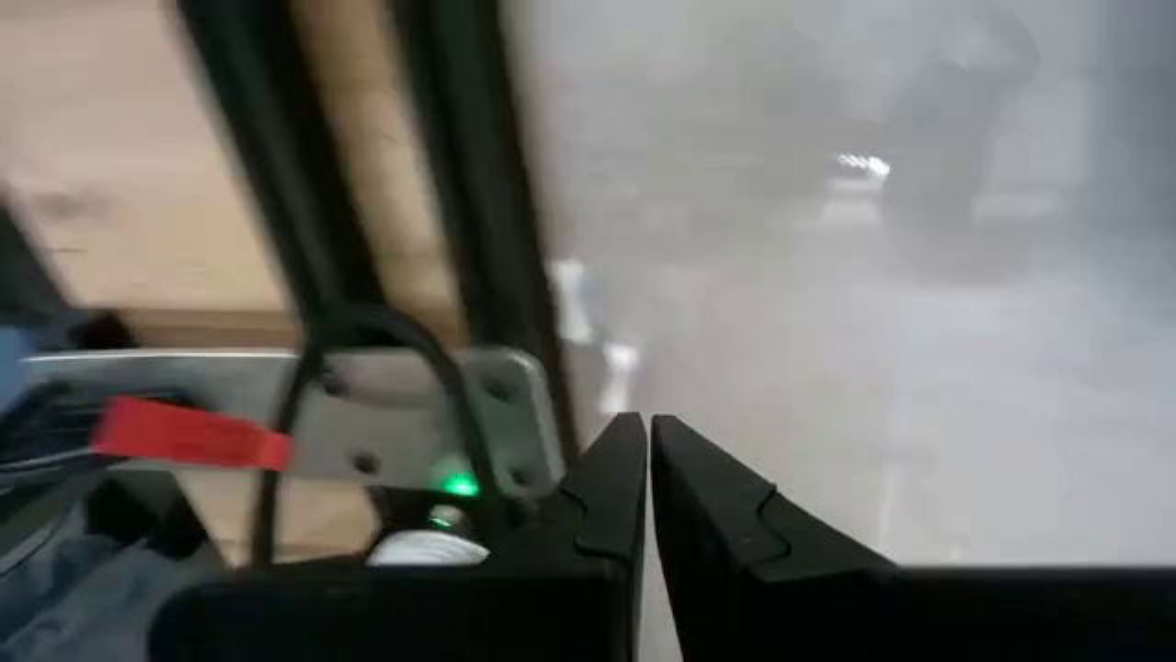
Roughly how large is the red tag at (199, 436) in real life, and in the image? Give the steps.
Real size: about 4.9 cm
Edge pixels: (102, 424), (288, 447)
Apparent size = sqrt((288 - 102)^2 + (447 - 424)^2) = 187 px
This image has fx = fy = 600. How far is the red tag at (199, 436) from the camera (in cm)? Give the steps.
Distance = focal length * real size / apparent size = 600 * 4.9 / 187 = 15.7 cm
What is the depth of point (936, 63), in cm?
12.5
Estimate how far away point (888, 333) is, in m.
0.159
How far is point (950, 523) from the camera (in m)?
0.185
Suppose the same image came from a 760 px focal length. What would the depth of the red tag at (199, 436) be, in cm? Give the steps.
Distance = focal length * real size / apparent size = 760 * 4.9 / 187 = 19.9 cm
